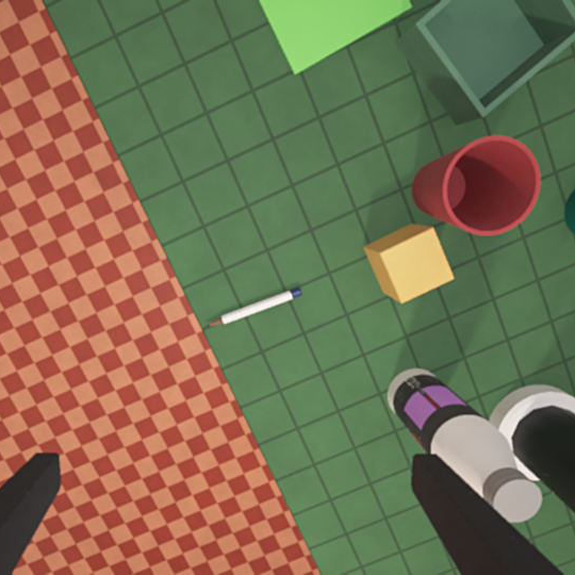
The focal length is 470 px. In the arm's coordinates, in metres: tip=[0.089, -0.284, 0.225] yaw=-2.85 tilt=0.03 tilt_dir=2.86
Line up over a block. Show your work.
Block: pixel (409, 262)
Spot straight below the gripper: (226, 283)
Offset right in the image ≈ 0.146 m
Offset up in the image ≈ 0.025 m
Image right, in the arm's axes = (cos(yaw), sin(yaw)) = (cos(-2.85), sin(-2.85)) = (-0.958, -0.287)
Image up, in the arm's axes = (-sin(yaw), cos(yaw)) = (0.287, -0.958)
Move = offset right × image right + offset up × image up = 0.146 × (-0.958, -0.287) + 0.025 × (0.287, -0.958) = (-0.133, -0.066) m
Target = tip + move = (0.089, -0.284) + (-0.133, -0.066) = (-0.044, -0.350) m
Length of the move = √((-0.133)² + (-0.066)²) = 0.148 m
Lined up before moving (within 0.02 m)? 0.148 ≥ 0.02, so no
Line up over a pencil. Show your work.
Pencil: pixel (257, 307)
Spot straight below the gripper: (226, 283)
Offset right in the image ≈ 0.027 m
Offset up in the image ≈ -0.020 m
Image right, in the arm's axes = (cos(yaw), sin(yaw)) = (cos(-2.85), sin(-2.85)) = (-0.958, -0.287)
Image up, in the arm's axes = (-sin(yaw), cos(yaw)) = (0.287, -0.958)
Move = offset right × image right + offset up × image up = 0.027 × (-0.958, -0.287) + (-0.020) × (0.287, -0.958) = (-0.032, 0.011) m
Target = tip + move = (0.089, -0.284) + (-0.032, 0.011) = (0.057, -0.273) m
Length of the move = √((-0.032)² + 0.011²) = 0.034 m
Lined up before moving (within 0.02 m)? 0.034 ≥ 0.02, so no
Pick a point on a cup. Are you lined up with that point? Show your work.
Cup: pixel (480, 185)
Spot straight below the gripper: (226, 283)
Offset right in the image ≈ 0.210 m
Offset up in the image ≈ 0.085 m
Image right, in the arm's axes = (cos(yaw), sin(yaw)) = (cos(-2.85), sin(-2.85)) = (-0.958, -0.287)
Image up, in the arm's axes = (-sin(yaw), cos(yaw)) = (0.287, -0.958)
Move = offset right × image right + offset up × image up = 0.210 × (-0.958, -0.287) + 0.085 × (0.287, -0.958) = (-0.177, -0.142) m
Target = tip + move = (0.089, -0.284) + (-0.177, -0.142) = (-0.088, -0.426) m
Length of the move = √((-0.177)² + (-0.142)²) = 0.227 m
Lined up (within 0.02 m)? 0.227 ≥ 0.02, so no
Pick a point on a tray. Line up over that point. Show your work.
Tray: pixel (487, 49)
Spot straight below the gripper: (226, 283)
Offset right in the image ≈ 0.216 m
Offset up in the image ≈ 0.195 m
Image right, in the arm's axes = (cos(yaw), sin(yaw)) = (cos(-2.85), sin(-2.85)) = (-0.958, -0.287)
Image up, in the arm's axes = (-sin(yaw), cos(yaw)) = (0.287, -0.958)
Move = offset right × image right + offset up × image up = 0.216 × (-0.958, -0.287) + 0.195 × (0.287, -0.958) = (-0.151, -0.249) m
Target = tip + move = (0.089, -0.284) + (-0.151, -0.249) = (-0.062, -0.533) m
Length of the move = √((-0.151)² + (-0.249)²) = 0.291 m
Lined up before moving (within 0.02 m)? 0.291 ≥ 0.02, so no
